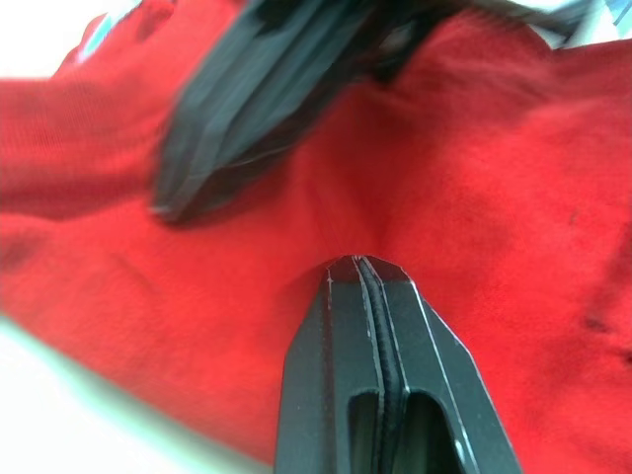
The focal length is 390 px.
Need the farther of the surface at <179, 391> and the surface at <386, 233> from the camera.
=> The surface at <386, 233>
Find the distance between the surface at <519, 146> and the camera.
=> 11.4cm
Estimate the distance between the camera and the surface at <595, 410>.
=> 7.9cm
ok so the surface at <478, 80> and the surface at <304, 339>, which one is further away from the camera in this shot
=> The surface at <478, 80>
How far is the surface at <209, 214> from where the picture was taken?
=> 9.7cm
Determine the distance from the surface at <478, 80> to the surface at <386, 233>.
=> 6.5cm
